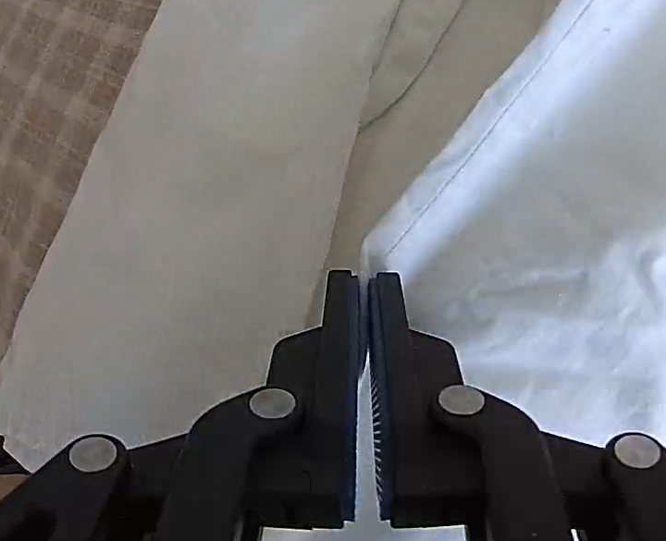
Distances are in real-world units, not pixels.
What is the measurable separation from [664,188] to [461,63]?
0.073 metres

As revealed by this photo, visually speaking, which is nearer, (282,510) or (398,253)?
(282,510)

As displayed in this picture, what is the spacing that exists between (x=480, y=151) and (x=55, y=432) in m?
0.179

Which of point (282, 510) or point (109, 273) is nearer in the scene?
point (282, 510)

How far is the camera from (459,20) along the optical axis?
164 mm

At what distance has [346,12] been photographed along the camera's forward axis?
167mm

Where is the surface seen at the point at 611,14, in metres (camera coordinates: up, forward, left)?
(0.061, 0.119, -0.070)

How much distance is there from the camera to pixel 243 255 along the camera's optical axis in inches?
6.79

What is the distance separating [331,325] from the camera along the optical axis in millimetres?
105

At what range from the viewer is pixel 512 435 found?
77 millimetres

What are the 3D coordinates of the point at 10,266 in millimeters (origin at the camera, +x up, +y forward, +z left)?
(-5, 250, 158)

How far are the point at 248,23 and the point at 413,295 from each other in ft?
0.350

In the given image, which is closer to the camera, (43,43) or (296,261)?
(296,261)

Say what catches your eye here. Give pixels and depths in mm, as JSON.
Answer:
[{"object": "white cotton shirt", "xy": [579, 79], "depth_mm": 125}]

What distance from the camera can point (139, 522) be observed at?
2.89 inches

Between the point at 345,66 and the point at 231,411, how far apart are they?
0.120 m

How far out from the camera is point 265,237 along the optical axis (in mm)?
171

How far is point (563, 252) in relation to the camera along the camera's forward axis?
0.130 meters
